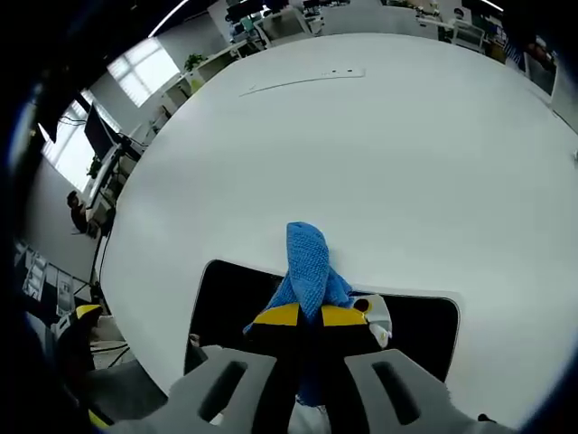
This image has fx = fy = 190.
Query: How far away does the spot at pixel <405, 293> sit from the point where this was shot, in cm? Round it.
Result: 12
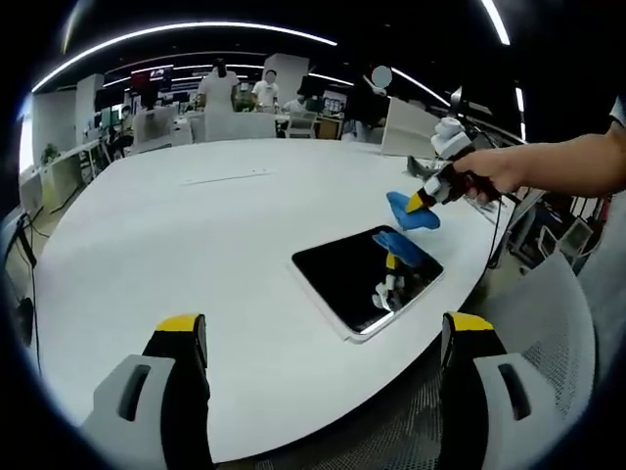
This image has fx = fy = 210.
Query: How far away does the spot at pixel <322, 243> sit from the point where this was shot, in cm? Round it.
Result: 36
